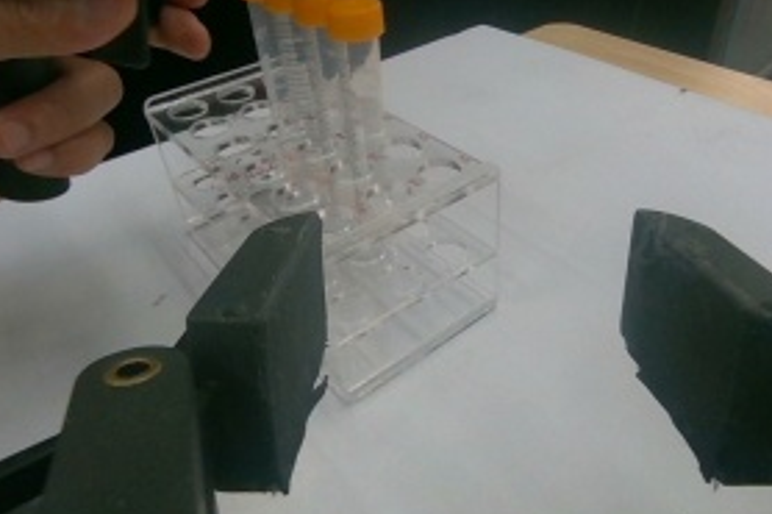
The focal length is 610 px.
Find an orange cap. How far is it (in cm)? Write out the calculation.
Position in the image: (356, 9)
Edge pixels: (329, 18), (381, 18)
Size in pixels = 381 − 329 = 52 px
True size ≈ 1.9 cm
Distance = focal length × true size ÷ size in pixels = 610 × 1.9 ÷ 52 = 22.3 cm
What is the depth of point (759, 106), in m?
0.45
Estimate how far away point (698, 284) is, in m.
0.08
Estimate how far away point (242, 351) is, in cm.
7.2
